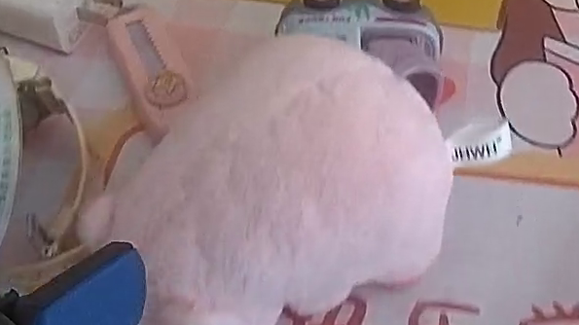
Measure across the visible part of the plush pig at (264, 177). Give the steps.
Actual size ~ 10.3 cm
Edge pixels: (88, 248), (433, 111)
Size in the image = sqrt((433 - 88)**2 + (248 - 111)**2) = 371 px
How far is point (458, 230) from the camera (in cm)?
24.8
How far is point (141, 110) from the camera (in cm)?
26.3
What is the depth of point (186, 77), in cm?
27.3
